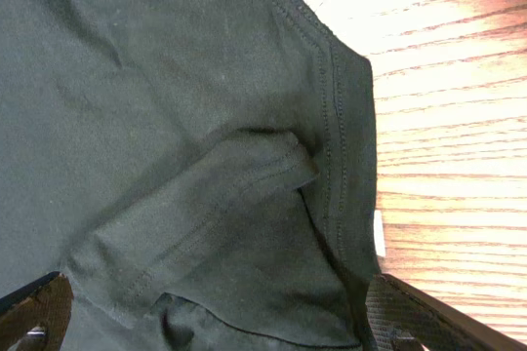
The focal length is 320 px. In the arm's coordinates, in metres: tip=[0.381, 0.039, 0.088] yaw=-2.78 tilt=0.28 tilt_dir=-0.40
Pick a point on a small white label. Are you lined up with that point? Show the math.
Small white label: at (381, 234)
Where the gripper would land: (252, 198)
Offset right in the picture ~ 0.071 m
Offset up in the picture ~ -0.017 m
Picture right, in the arm's axes = (cos(yaw), sin(yaw)) = (cos(-2.78), sin(-2.78)) = (-0.935, -0.354)
Picture up, in the arm's axes = (-sin(yaw), cos(yaw)) = (0.354, -0.935)
Move = offset right * picture right + offset up * picture up = 0.071 * (-0.935, -0.354) + (-0.017) * (0.354, -0.935) = (-0.072, -0.009) m
Target = tip + move = (0.381, 0.039) + (-0.072, -0.009) = (0.309, 0.030) m
Length of the move = sqrt((-0.072)**2 + (-0.009)**2) = 0.073 m
Lined up (within 0.02 m)? 0.073 >= 0.02, so no
